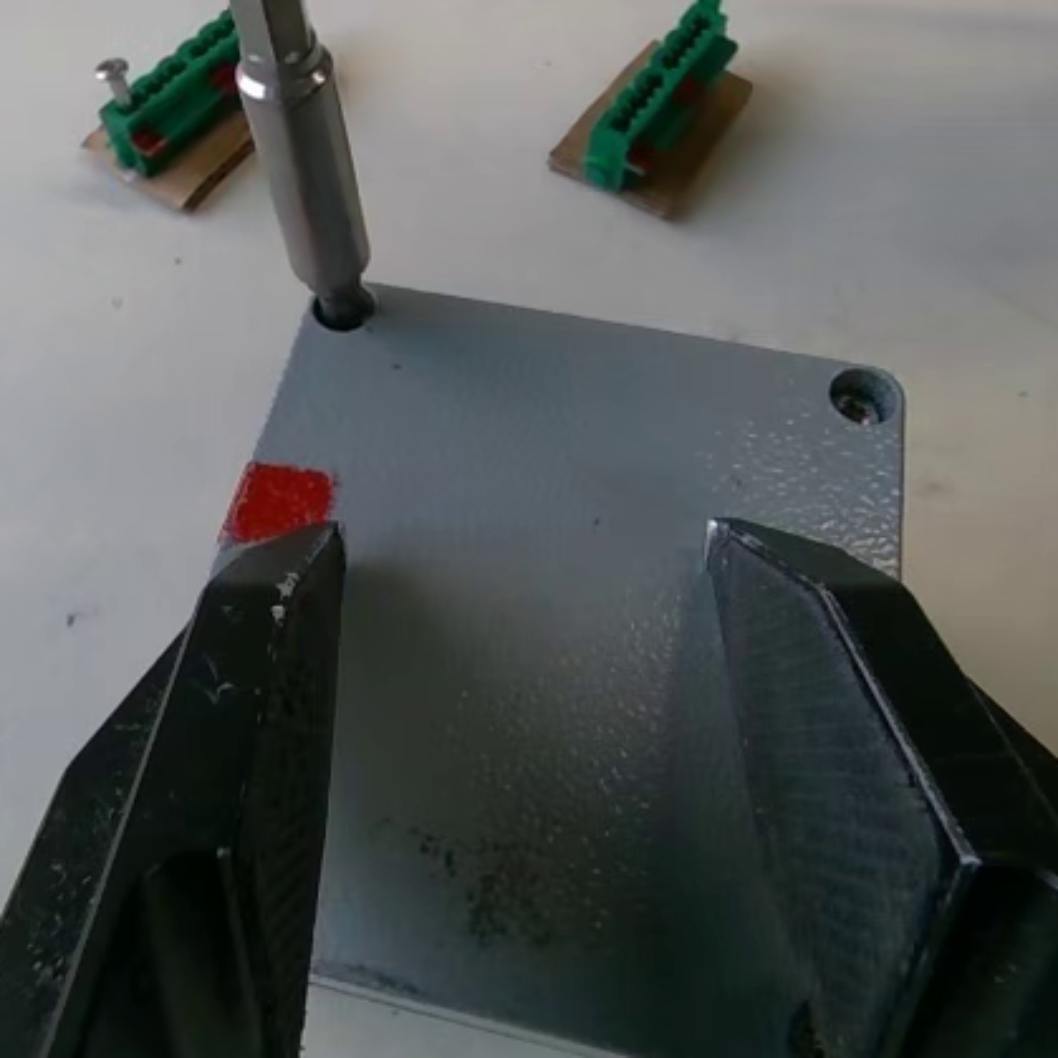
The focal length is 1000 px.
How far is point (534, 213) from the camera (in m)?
0.200
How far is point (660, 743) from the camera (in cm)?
8.8
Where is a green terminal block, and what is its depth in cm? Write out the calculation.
Position in the image: (657, 107)
Edges: (639, 72), (694, 116)
Apparent span = sqrt((694 - 639)^2 + (116 - 72)^2) = 70 px
Real span: about 1.4 cm
Distance from the camera = focal length * real span / apparent span = 1000 * 1.4 / 70 = 20.0 cm
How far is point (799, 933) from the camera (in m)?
0.075
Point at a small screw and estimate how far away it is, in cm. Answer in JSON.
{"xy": [112, 71], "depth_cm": 19.1}
